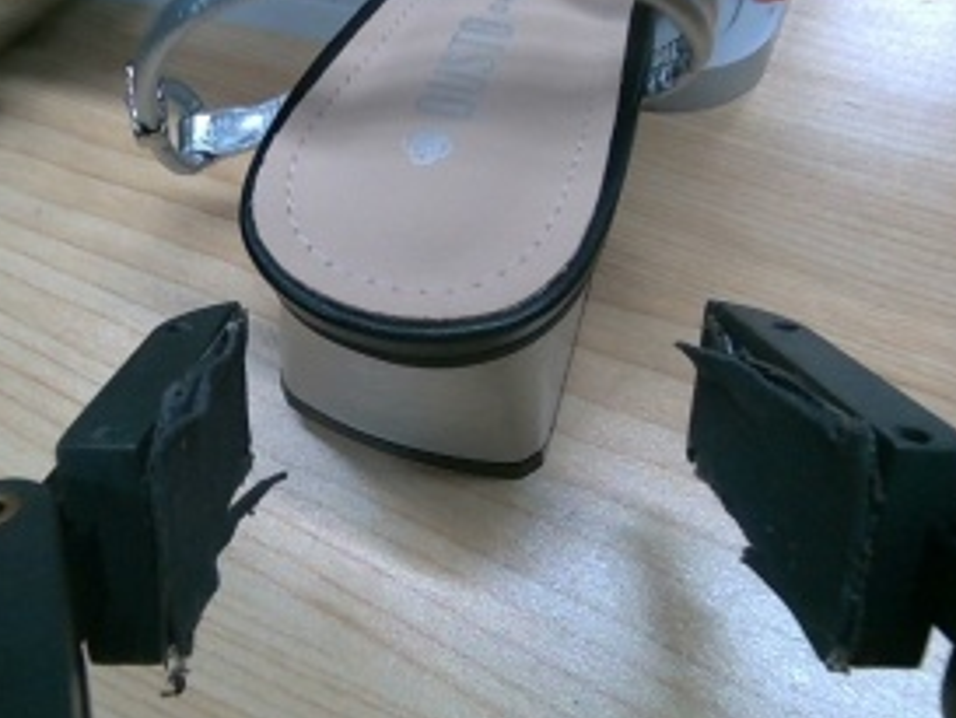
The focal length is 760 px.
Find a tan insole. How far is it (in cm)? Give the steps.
Location: (435, 162)
Opposite edges: (292, 112), (605, 170)
Apparent span = √((605 − 292)² + (170 − 112)²) = 318 px
True span ≈ 5.5 cm
Distance from the camera = focal length × true span ÷ apparent span = 760 × 5.5 ÷ 318 = 13.1 cm
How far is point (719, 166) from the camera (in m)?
0.17
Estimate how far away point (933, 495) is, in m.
0.07
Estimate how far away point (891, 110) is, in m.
0.17
